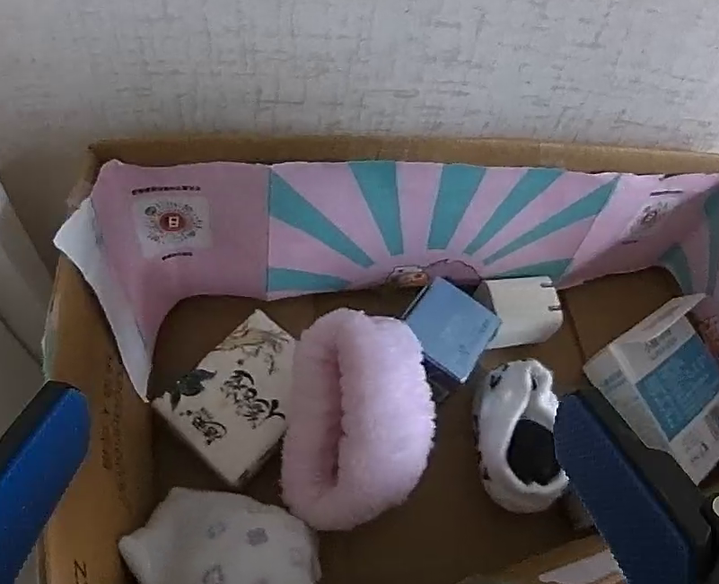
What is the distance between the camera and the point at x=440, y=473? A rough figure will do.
9 inches
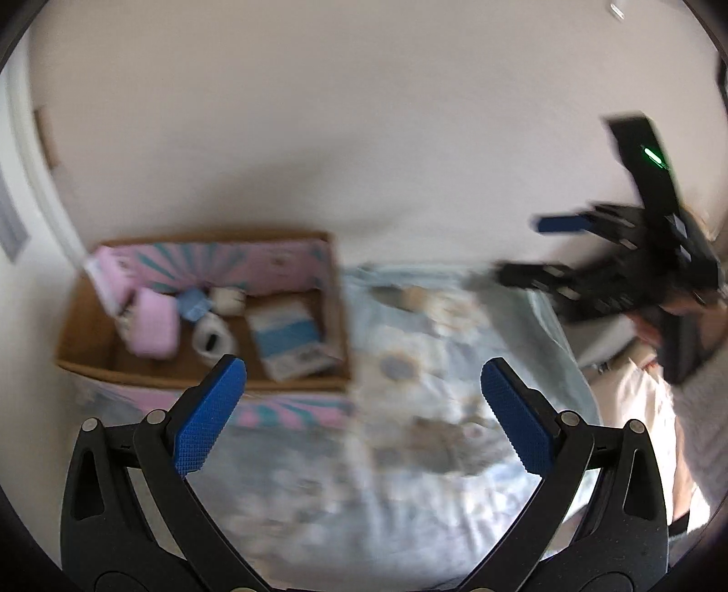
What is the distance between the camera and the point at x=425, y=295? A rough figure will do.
14 inches
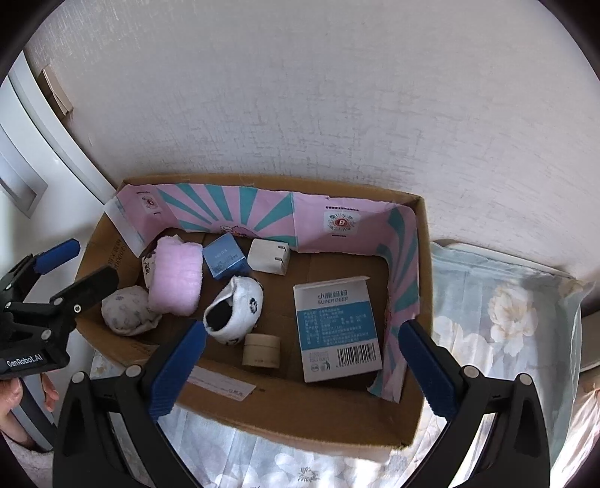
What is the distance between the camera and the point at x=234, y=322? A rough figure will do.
7 inches
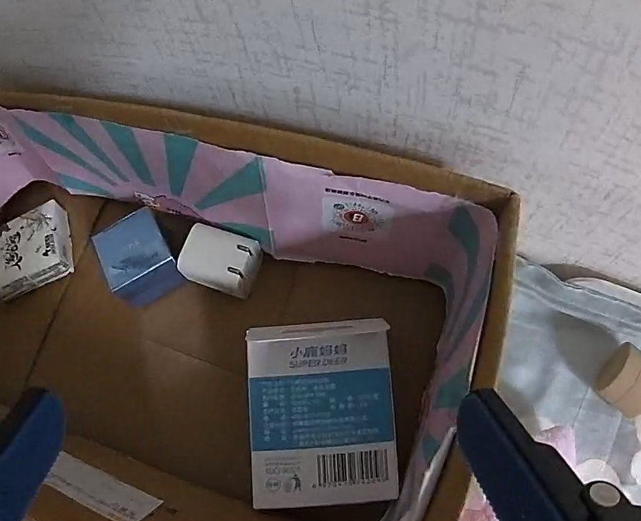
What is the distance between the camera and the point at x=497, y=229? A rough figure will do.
6 inches
